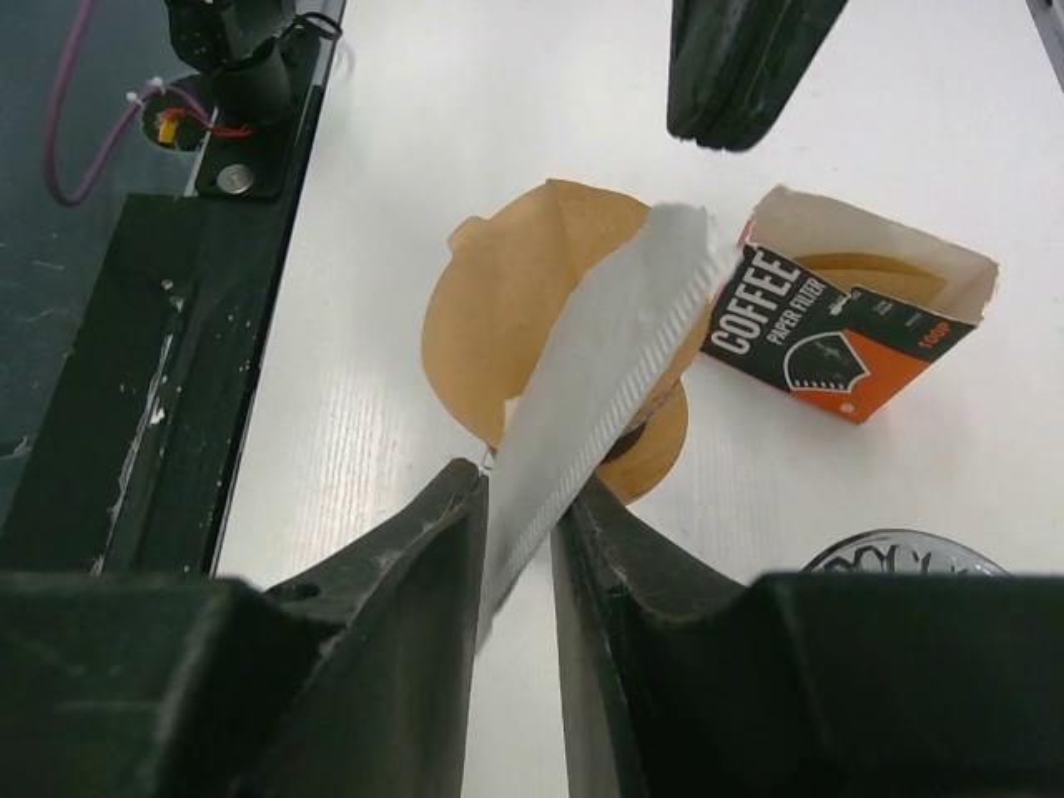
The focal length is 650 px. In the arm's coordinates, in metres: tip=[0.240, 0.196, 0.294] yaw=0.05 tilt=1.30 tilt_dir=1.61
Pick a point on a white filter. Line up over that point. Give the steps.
White filter: pixel (634, 308)
Where the gripper would land: (504, 612)
Error right in the picture ≈ 0.019 m
Error up in the picture ≈ 0.015 m
Picture right, in the arm's axes = (cos(yaw), sin(yaw)) = (cos(0.05), sin(0.05)) = (0.999, 0.050)
Picture up, in the arm's axes = (-sin(yaw), cos(yaw)) = (-0.050, 0.999)
Move = error right * picture right + error up * picture up = 0.019 * (0.999, 0.050) + 0.015 * (-0.050, 0.999) = (0.018, 0.016) m
Target = tip + move = (0.240, 0.196) + (0.018, 0.016) = (0.258, 0.212) m
Distance to move = sqrt(0.018^2 + 0.016^2) = 0.024 m
Lined up to begin with (within 0.02 m)? 0.024 >= 0.02, so no
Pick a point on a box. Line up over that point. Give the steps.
Box: pixel (843, 300)
Where the gripper would land: (504, 612)
Error right in the picture ≈ 0.189 m
Error up in the picture ≈ 0.157 m
Picture right, in the arm's axes = (cos(yaw), sin(yaw)) = (cos(0.05), sin(0.05)) = (0.999, 0.050)
Picture up, in the arm's axes = (-sin(yaw), cos(yaw)) = (-0.050, 0.999)
Move = error right * picture right + error up * picture up = 0.189 * (0.999, 0.050) + 0.157 * (-0.050, 0.999) = (0.181, 0.166) m
Target = tip + move = (0.240, 0.196) + (0.181, 0.166) = (0.421, 0.362) m
Distance to move = sqrt(0.181^2 + 0.166^2) = 0.246 m
Lined up to begin with (within 0.02 m)? 0.246 >= 0.02, so no
